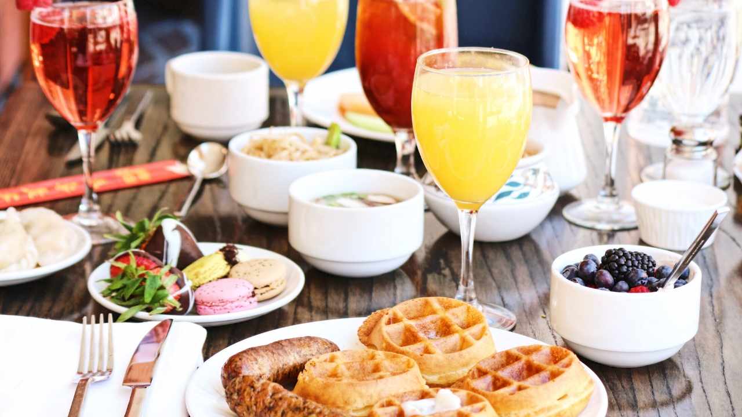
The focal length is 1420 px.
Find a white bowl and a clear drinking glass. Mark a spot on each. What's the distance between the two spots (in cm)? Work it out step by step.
White bowl: pixel (623, 314), depth ≈ 91.7 cm
Clear drinking glass: pixel (472, 136), depth ≈ 96.2 cm
Difference across the image ≈ 15.0 cm
Depth difference = 96.2 - 91.7 = 4.5 cm
Distance = √(difference across the image² + depth difference²) = √(15.0² + 4.5²) = 15.7 cm
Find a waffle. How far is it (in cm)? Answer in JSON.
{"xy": [531, 382], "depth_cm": 84.3}
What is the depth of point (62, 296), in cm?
105.6
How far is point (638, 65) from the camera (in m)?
1.16
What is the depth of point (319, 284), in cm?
108.5
